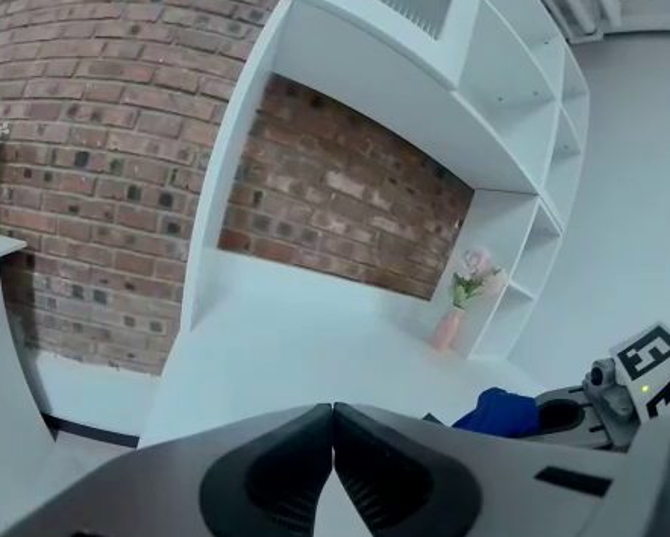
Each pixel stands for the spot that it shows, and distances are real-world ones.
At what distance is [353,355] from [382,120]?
0.552m

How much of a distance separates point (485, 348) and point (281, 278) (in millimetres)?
769

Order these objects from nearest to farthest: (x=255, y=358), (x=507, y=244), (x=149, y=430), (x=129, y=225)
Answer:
(x=149, y=430)
(x=255, y=358)
(x=129, y=225)
(x=507, y=244)

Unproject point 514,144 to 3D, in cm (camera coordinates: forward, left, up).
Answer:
(56.0, -54.6, 38.9)

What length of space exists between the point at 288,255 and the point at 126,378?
2.175 feet

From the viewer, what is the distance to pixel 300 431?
7.3cm

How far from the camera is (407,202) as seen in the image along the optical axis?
71.9 cm

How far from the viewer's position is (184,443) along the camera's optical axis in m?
0.056

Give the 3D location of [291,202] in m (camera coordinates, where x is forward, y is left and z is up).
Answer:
(0.596, 0.114, 0.177)

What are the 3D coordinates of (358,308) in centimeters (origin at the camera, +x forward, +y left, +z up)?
(67.3, -7.1, -12.0)

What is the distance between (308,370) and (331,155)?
21.10 inches

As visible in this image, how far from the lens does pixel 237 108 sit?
0.789 ft

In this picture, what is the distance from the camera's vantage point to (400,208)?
2.360 ft

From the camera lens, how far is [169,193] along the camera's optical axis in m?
0.479

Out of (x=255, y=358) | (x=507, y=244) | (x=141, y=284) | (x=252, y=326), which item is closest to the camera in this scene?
(x=255, y=358)

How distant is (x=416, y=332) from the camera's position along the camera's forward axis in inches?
25.80

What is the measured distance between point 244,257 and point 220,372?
1.069 feet

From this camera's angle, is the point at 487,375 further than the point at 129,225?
Yes

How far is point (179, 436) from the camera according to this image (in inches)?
6.03

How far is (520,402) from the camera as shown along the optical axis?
15.4 cm

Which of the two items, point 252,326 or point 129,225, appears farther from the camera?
point 129,225

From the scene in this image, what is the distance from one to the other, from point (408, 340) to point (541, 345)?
53.7 cm

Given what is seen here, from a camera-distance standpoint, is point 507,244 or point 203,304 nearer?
point 203,304
